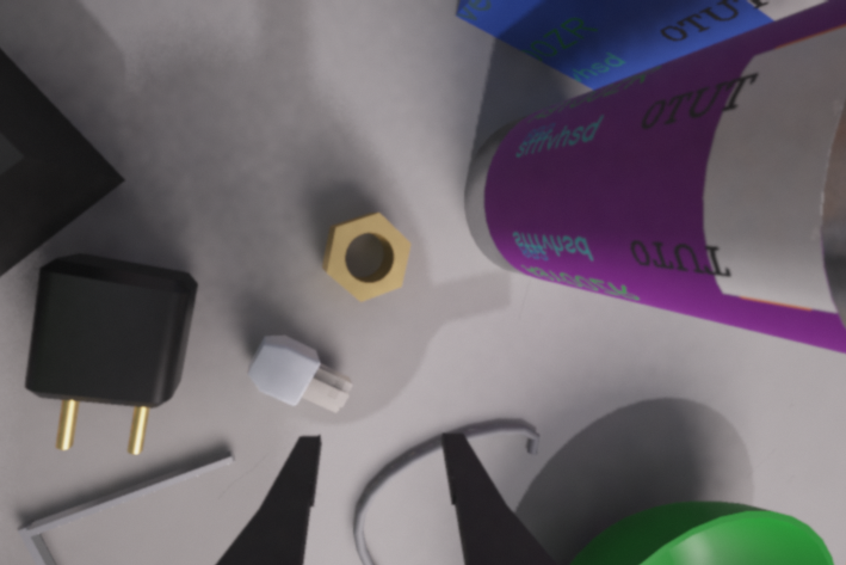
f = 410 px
Measured against the claw, the bottle lies right.
Looking at the plug located at (296, 374) and the nut, the one closer to the robot's fingers is the plug.
The TCP must translate sideways to align with the plug located at (109, 338), by 7.3 centimeters left.
To point right at pixel (560, 440), I need to shift 8.1 centimeters right and 4.8 centimeters down.
Aligning the claw with pixel (91, 192) in the end effector's frame takes 8.0 centimeters left and 6.9 centimeters up.
Depth-wise, along the approach, pixel (91, 192) lies in front of the fingers by 2.7 centimeters.
